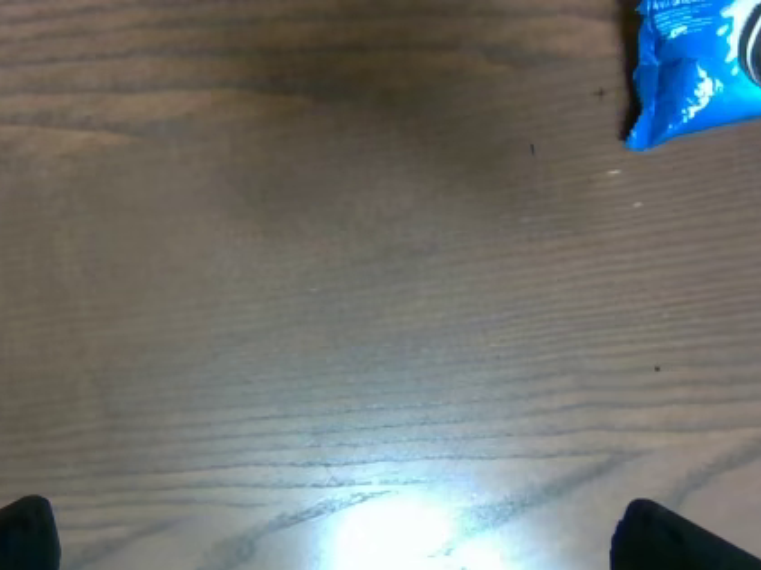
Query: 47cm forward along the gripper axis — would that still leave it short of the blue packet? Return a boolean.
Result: False
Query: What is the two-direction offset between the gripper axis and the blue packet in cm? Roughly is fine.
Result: 17cm to the right, 7cm up.
